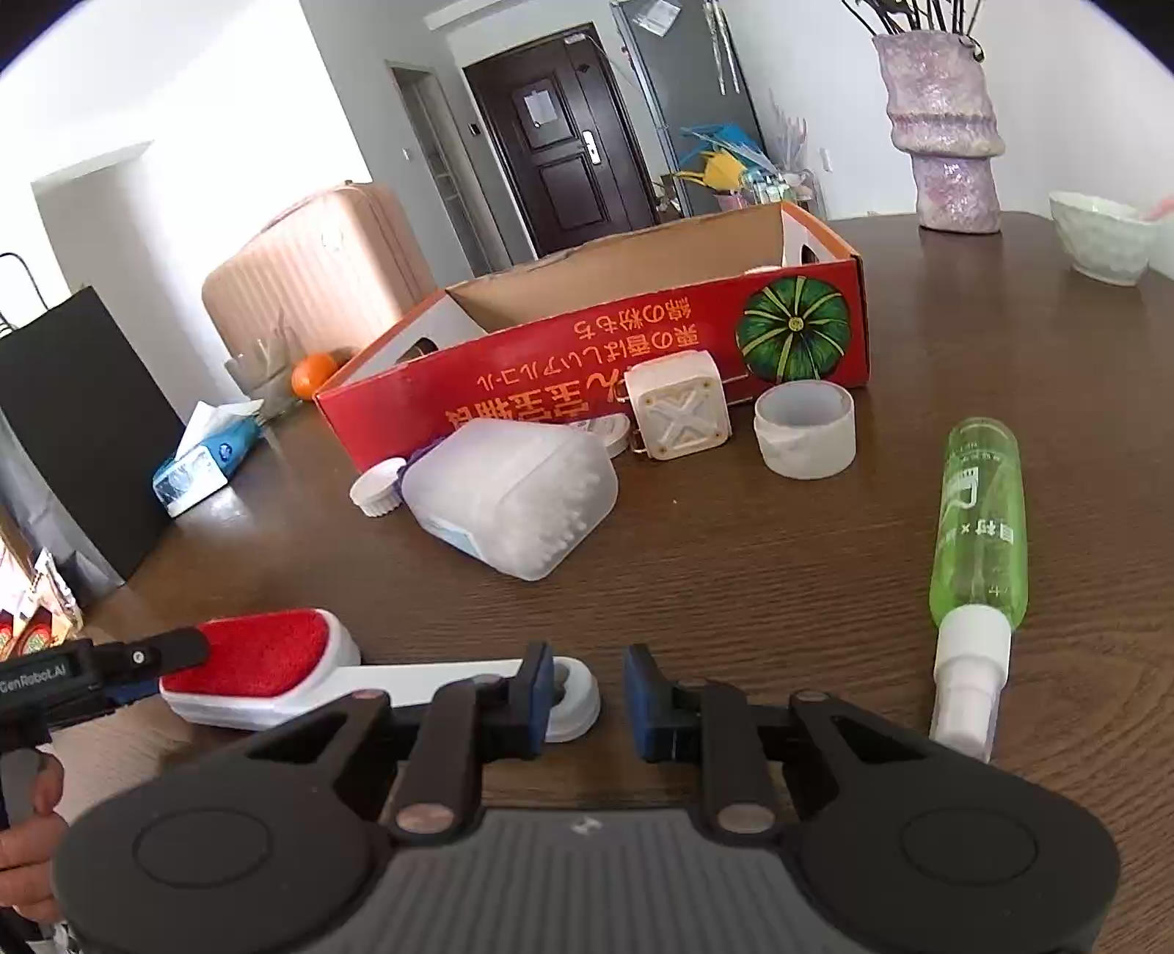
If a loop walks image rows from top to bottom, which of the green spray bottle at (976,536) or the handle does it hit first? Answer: the green spray bottle
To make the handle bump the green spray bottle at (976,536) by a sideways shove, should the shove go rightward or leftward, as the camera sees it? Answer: rightward
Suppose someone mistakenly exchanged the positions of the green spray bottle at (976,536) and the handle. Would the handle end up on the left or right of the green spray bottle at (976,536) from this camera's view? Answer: right
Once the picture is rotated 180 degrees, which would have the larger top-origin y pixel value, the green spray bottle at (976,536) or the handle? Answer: the green spray bottle
